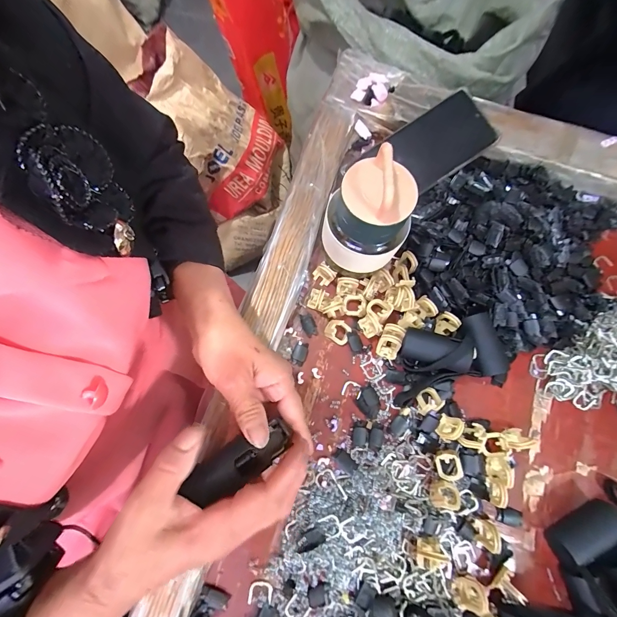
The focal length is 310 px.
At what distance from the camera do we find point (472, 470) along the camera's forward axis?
28.2 centimetres

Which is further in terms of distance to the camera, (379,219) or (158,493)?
(379,219)

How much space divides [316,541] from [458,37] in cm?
80.9

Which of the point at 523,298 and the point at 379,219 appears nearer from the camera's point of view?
the point at 379,219

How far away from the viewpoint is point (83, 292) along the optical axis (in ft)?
0.515

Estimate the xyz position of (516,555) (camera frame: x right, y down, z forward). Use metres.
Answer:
(0.190, 0.225, 0.276)

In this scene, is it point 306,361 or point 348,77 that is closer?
point 306,361

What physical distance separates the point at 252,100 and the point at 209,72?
0.168 meters

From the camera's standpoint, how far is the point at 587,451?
29.8cm

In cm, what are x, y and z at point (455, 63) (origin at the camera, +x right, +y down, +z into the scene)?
(19.2, -32.0, 39.7)

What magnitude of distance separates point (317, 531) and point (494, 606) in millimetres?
166

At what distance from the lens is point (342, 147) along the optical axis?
36.0 centimetres

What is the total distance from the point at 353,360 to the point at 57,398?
234mm

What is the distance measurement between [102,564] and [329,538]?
6.65 inches

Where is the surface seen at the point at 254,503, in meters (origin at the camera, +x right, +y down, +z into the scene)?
(-0.032, 0.118, 0.187)

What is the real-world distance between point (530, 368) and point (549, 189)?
0.656 ft

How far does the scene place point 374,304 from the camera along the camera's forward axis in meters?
0.324

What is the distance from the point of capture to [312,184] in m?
0.345

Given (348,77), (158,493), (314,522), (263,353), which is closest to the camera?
(158,493)

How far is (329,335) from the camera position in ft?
1.010

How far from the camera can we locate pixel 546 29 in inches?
14.68

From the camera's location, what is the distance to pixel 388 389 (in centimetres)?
30.7

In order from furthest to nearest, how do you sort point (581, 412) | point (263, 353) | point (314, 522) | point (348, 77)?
point (348, 77), point (581, 412), point (314, 522), point (263, 353)
